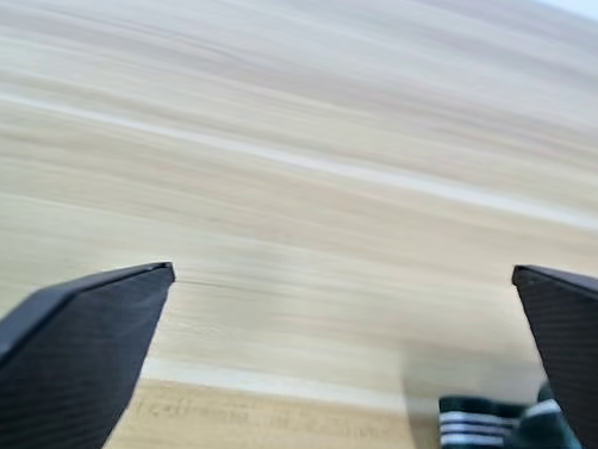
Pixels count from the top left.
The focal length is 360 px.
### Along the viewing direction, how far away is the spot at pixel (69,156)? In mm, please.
Estimated at 198 mm.

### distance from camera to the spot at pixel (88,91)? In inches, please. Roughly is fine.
It's about 9 in away.

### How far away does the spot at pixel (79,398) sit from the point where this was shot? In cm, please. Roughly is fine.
That's 7 cm.

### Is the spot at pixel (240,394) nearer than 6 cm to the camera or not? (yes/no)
No.

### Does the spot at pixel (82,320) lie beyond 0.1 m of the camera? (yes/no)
No.

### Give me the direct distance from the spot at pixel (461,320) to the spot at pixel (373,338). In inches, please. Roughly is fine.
I'd say 2 in.

